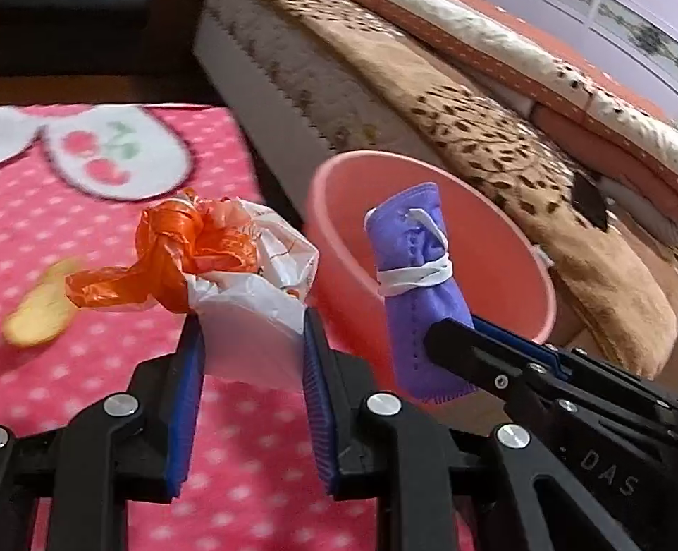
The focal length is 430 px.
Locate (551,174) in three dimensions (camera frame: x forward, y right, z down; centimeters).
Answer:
(60.1, 33.4, -13.9)

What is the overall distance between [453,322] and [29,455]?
0.499 feet

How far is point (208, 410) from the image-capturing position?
0.675 ft

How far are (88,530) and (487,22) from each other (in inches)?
39.24

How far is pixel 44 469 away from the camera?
60 mm

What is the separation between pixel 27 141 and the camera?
259mm

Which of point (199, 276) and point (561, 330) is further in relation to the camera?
point (561, 330)

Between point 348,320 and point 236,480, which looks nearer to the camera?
point 236,480

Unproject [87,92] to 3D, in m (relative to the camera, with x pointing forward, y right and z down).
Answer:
(1.131, -0.794, -0.579)

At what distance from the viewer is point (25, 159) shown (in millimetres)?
252

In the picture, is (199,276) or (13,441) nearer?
(13,441)

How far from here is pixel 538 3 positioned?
7.888ft

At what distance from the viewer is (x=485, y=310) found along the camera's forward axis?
1.368 ft

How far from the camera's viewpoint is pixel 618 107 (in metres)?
0.602

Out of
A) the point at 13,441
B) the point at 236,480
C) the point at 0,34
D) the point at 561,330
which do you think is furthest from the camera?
the point at 0,34

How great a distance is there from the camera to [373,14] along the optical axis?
96.9cm

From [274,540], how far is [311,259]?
0.134 metres

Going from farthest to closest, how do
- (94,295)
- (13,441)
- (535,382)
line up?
(535,382) > (94,295) > (13,441)

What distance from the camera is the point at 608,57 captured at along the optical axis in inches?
84.51

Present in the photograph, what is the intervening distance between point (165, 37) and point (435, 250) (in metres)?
1.432

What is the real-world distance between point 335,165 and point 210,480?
0.248m

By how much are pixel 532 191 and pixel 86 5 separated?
131.6 cm

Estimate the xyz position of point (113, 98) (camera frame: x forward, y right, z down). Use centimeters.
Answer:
(116.2, -70.5, -55.6)
